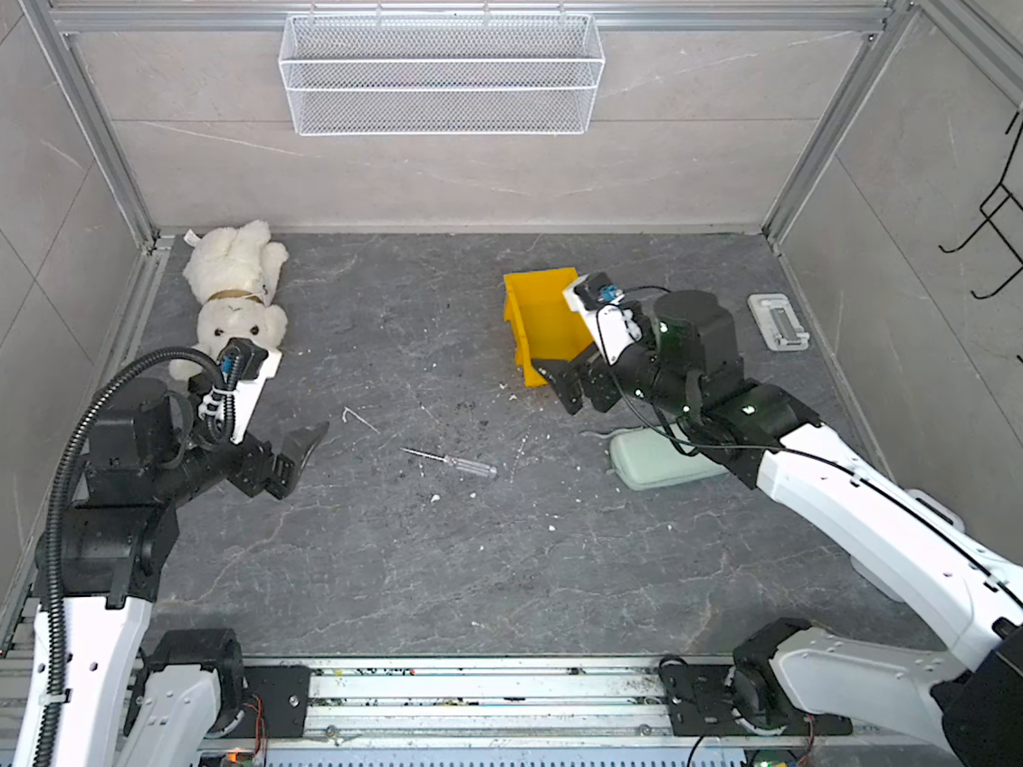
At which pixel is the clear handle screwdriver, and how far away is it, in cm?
(465, 464), 92.8 cm
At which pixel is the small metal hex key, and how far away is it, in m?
(361, 419), 0.988 m
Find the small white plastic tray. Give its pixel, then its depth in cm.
(773, 313), 109.9 cm
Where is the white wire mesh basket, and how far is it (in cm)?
(545, 91), 101.1 cm
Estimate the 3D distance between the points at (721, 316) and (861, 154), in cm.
67.2
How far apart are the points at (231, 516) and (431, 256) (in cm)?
55.0
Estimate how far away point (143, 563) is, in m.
0.482
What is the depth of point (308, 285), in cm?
115.7
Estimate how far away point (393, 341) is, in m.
1.079
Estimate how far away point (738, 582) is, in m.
0.843
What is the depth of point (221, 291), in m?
1.038
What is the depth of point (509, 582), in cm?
83.9
